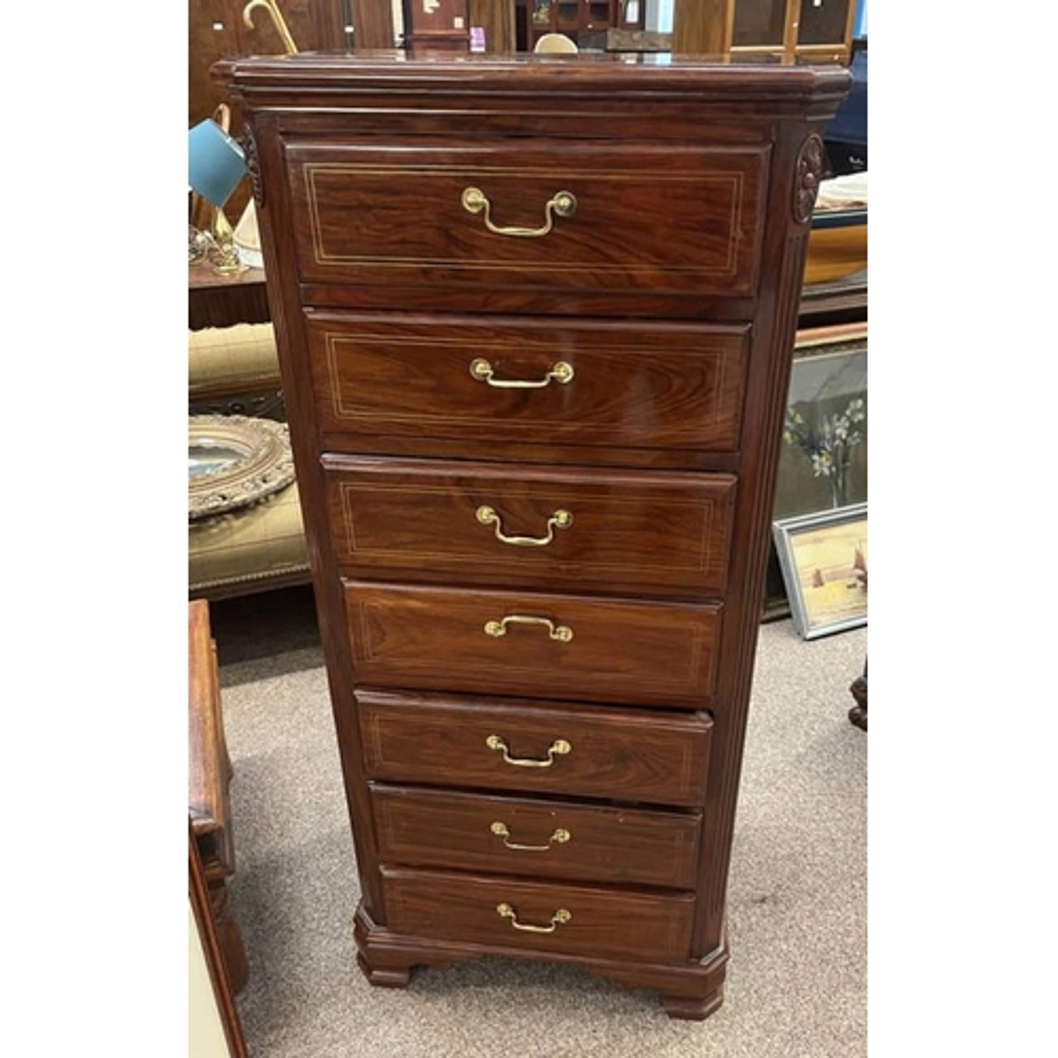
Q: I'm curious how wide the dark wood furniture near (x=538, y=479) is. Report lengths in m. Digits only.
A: 0.56
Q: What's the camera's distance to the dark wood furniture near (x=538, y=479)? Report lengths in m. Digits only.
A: 1.70
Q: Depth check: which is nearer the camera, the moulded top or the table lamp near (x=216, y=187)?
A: moulded top
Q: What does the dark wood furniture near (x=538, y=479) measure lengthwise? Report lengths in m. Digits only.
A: 1.07
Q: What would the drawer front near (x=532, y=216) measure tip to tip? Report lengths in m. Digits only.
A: 0.50
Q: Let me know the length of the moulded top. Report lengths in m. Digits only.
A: 0.66
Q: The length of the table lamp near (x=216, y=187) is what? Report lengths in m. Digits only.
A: 0.33
